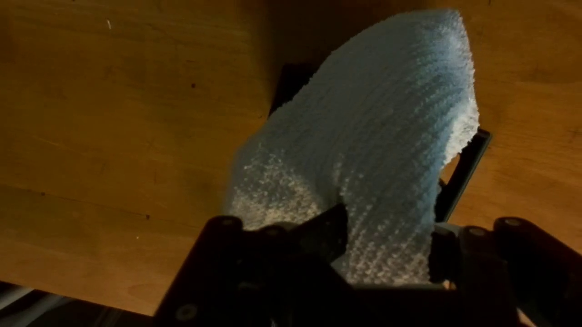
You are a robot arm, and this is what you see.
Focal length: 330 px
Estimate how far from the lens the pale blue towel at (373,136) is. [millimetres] About 134 millimetres.
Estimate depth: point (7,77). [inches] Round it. That's 15 inches.
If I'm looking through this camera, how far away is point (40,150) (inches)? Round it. About 15 inches from the camera.
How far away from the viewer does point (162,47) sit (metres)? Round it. Point (162,47) sits about 0.34 metres away.
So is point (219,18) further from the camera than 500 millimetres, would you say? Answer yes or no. no
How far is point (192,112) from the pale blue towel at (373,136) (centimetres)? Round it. They're about 27 centimetres apart.
